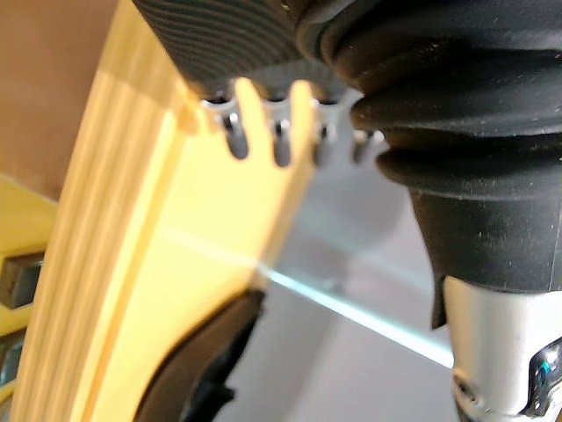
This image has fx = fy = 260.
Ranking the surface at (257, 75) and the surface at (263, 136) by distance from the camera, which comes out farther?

The surface at (263, 136)

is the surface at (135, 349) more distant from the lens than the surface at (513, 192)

Yep

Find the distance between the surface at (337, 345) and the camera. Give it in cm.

Roughly 67.7 cm

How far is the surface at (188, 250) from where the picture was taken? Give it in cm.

Roughly 19.4 cm

